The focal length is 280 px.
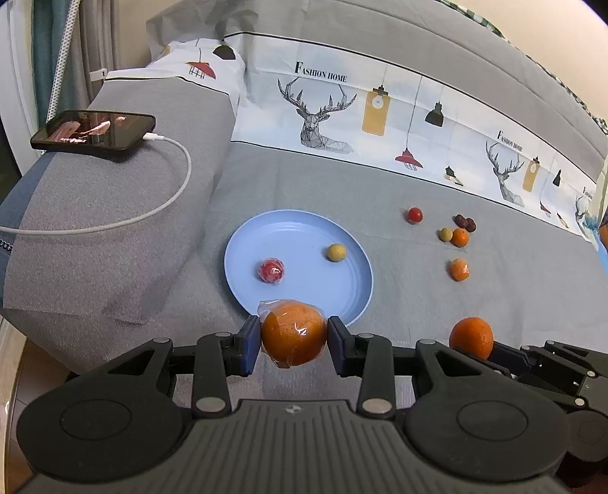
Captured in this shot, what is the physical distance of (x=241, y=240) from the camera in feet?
1.255

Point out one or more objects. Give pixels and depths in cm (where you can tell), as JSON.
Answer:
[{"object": "white cable", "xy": [170, 201]}, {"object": "yellowish round fruit", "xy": [336, 252], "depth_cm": 40.0}, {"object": "wrapped red fruit", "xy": [272, 270], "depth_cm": 35.3}, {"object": "phone", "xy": [93, 130], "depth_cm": 23.4}, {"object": "light blue plate", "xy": [304, 277], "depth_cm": 38.2}, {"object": "small green fruit", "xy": [445, 234], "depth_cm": 49.4}]

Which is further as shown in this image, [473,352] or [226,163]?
[226,163]

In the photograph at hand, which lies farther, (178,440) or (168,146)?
(168,146)

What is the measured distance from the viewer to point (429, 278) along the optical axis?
43.4 cm

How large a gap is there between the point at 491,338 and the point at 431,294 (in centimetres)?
25.7

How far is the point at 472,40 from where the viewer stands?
47.4cm

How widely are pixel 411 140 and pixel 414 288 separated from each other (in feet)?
1.463

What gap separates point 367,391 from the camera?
0.218ft

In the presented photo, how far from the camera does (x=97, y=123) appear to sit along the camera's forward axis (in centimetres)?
24.2

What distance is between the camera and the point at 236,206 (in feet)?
1.458

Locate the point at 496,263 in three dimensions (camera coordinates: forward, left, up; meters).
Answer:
(0.492, -0.426, -0.022)

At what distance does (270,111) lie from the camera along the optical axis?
0.619 metres

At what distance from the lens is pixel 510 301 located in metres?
0.435

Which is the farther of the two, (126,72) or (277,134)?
(277,134)

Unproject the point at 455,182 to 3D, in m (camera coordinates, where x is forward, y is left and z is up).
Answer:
(0.646, -0.422, 0.189)

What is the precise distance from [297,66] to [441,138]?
16.81 inches

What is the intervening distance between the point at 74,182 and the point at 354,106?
0.625 m
